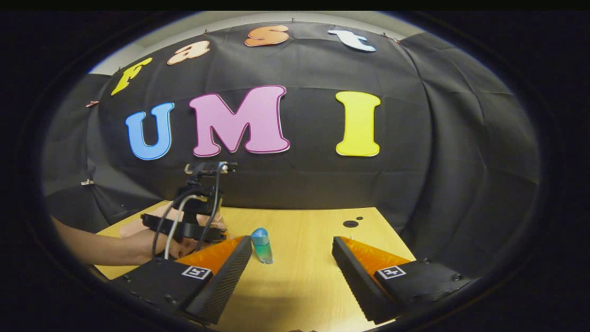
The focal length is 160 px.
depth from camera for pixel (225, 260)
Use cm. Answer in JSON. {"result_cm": 8.3}
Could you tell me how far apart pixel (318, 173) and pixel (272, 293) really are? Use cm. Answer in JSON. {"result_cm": 45.1}
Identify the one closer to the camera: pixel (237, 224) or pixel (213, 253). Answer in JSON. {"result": "pixel (213, 253)"}
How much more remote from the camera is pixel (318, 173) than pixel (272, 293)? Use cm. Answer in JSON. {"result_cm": 34.3}
